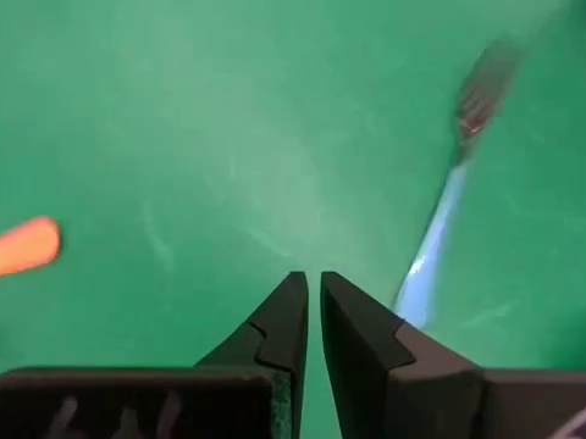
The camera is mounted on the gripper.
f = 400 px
> Quick one: depth of the fork at pixel column 486, row 84?
a) 23.7 cm
b) 46.1 cm
c) 89.7 cm
d) 12.2 cm
a) 23.7 cm
> How far is the fork at pixel column 486, row 84 displaced sideways from the gripper fingers?
a) right by 11.5 cm
b) left by 11.5 cm
a) right by 11.5 cm
